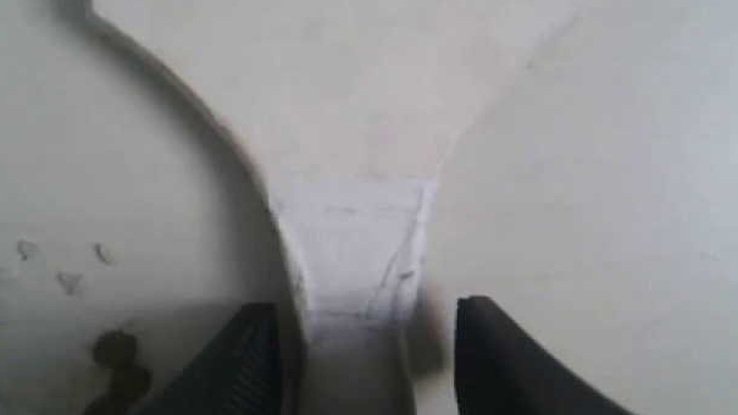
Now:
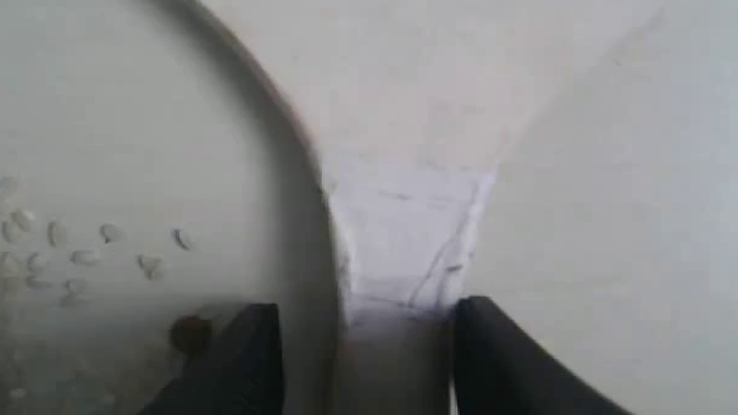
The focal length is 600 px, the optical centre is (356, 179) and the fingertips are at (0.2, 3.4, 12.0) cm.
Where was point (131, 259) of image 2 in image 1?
[50, 275]
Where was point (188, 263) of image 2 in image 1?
[112, 277]
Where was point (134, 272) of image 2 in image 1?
[54, 289]
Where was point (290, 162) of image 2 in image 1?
[230, 176]
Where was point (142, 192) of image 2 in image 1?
[59, 207]
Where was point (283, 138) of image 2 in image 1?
[220, 153]
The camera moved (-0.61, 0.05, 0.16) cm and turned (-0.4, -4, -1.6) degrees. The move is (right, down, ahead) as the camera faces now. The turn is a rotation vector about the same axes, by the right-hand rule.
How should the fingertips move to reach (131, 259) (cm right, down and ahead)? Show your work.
Same point in image 1: (50, 275)
Lens distortion: small, but there's too little parallax to triangulate reliably
Estimated depth ~ 11.2 cm
Right of the camera = (x - centre x) * depth / focal length = (131 - 356) * 11.2 / 600 = -4.2 cm
Down from the camera = (y - centre y) * depth / focal length = (259 - 179) * 11.2 / 600 = 1.5 cm
Offset = (right, down, depth) - fingertips = (-4.2, 1.5, 11.2) - (0.2, 3.4, 12.0) = (-4.4, -1.9, -0.8) cm
Between the fingers? no
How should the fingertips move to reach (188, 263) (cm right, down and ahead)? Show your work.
Same point in image 1: (112, 277)
Lens distortion: small
With the camera's turn undone = (112, 277) rotated by (0.4, 4, 1.6) degrees = (157, 264)
Disparity in x = 157 - 188 = -31 px
Pixels from centre = 157 - 356 = -199 px
Depth = (focal length * move right - pixels from centre * move ahead) / disparity = (600 * (-0.61) - (-199) * 0.16) / (-31) = (-366 - (-31.84)) / (-31) = -334.16 / (-31) = 10.8 cm
Right of the camera = (x - centre x) * depth / focal length = (188 - 356) * 10.8 / 600 = -3.0 cm
Down from the camera = (y - centre y) * depth / focal length = (263 - 179) * 10.8 / 600 = 1.5 cm
Offset = (right, down, depth) - fingertips = (-3.0, 1.5, 10.8) - (0.2, 3.4, 12.0) = (-3.2, -1.9, -1.2) cm
Between the fingers? no
